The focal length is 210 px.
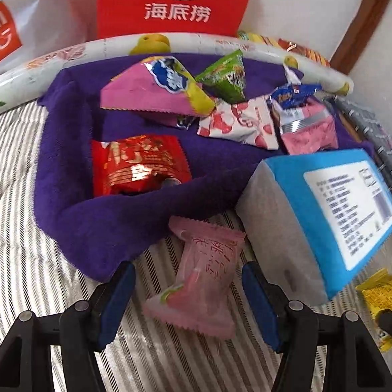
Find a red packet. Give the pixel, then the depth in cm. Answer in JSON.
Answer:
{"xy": [138, 167], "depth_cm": 12.7}

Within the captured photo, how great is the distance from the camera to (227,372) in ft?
0.308

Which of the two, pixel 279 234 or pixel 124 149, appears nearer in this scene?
pixel 279 234

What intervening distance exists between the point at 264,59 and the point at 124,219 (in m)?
0.327

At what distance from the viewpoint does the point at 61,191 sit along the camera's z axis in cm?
9.7

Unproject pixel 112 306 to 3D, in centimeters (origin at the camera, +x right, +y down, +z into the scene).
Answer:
(-3.6, 4.7, 7.4)

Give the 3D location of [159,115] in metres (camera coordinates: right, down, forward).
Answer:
(-0.031, -0.070, 0.167)

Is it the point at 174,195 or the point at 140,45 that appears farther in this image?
the point at 140,45

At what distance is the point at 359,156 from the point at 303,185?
0.109m

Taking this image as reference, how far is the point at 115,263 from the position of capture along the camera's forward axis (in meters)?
0.111

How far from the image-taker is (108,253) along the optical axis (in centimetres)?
10.3

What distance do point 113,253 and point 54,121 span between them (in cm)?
10.6

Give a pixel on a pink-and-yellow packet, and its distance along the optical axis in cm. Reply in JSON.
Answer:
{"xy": [152, 90], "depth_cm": 13.4}

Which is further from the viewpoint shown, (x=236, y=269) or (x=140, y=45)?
(x=140, y=45)

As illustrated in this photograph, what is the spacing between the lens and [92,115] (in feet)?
0.544

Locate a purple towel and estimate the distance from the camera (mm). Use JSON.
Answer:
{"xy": [75, 147], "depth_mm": 128}

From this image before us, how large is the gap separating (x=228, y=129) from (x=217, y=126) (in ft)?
0.033

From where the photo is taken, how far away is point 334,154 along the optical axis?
134mm

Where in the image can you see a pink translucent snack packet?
[206,281]

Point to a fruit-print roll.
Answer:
(25, 76)

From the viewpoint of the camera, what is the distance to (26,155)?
14.7 centimetres

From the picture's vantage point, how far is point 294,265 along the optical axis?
0.101 metres
